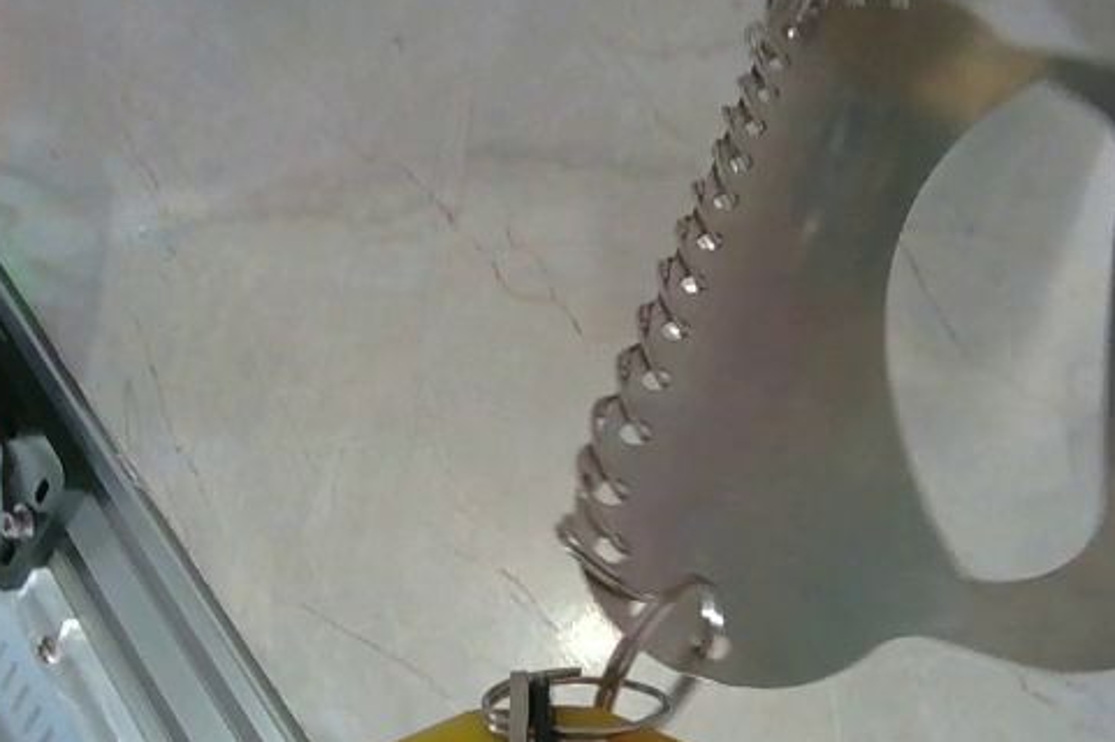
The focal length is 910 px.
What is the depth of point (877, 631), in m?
0.188
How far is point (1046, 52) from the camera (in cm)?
17.2
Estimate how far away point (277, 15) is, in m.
0.283
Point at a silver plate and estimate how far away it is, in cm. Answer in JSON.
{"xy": [742, 464], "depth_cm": 20.2}
